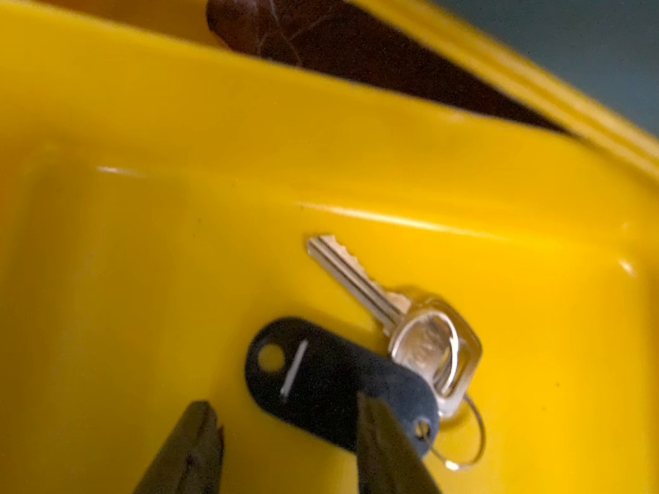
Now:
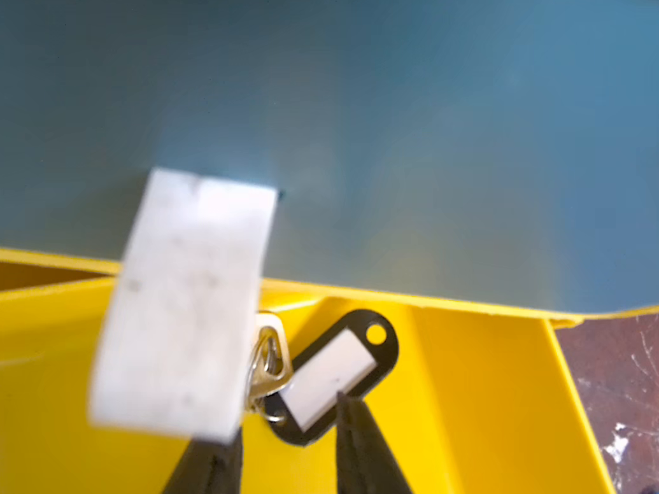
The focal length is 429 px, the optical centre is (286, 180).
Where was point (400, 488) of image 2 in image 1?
on the gripper
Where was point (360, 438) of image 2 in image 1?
on the gripper
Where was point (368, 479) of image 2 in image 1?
on the gripper
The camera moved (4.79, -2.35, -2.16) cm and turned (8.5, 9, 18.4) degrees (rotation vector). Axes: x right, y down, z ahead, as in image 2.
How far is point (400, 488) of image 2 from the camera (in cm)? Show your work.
Match in image 1: it moves with the camera, so can't triangulate
Depth ≈ 6.8 cm
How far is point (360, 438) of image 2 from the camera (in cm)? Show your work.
Match in image 1: it moves with the camera, so can't triangulate
Depth ≈ 7.8 cm
